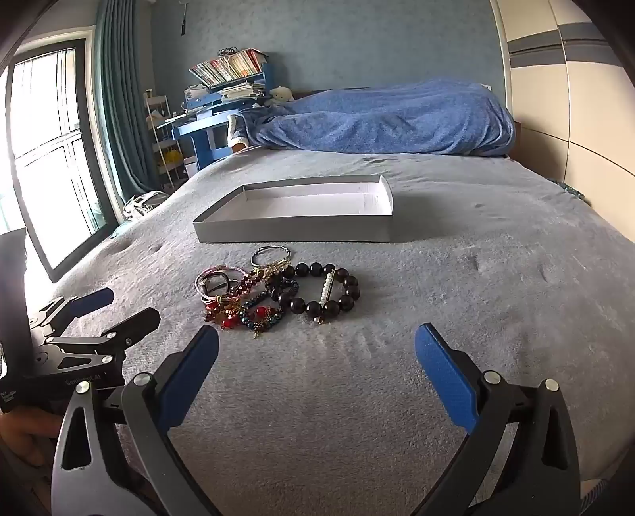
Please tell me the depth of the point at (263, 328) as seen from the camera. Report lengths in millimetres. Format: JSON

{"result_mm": 205}

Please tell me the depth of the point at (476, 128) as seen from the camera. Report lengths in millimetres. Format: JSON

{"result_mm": 735}

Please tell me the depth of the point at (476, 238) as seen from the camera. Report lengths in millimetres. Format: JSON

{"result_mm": 285}

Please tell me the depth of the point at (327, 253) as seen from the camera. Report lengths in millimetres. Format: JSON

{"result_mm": 296}

